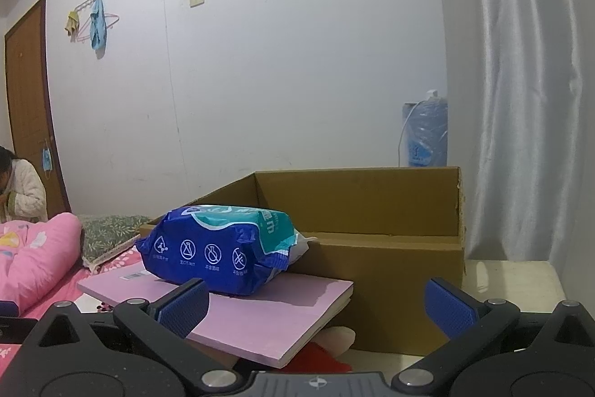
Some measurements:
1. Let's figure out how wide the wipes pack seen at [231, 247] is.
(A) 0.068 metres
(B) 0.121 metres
(A) 0.068 metres
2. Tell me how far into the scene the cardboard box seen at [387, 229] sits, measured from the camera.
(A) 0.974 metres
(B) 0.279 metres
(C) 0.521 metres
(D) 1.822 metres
(C) 0.521 metres
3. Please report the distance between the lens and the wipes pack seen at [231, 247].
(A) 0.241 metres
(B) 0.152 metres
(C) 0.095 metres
(A) 0.241 metres
